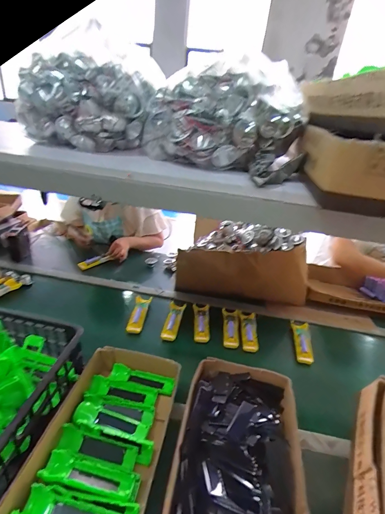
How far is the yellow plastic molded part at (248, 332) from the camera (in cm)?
93.2
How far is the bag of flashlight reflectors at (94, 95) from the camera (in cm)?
53.5
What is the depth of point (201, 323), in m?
0.928
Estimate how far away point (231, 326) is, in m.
0.919
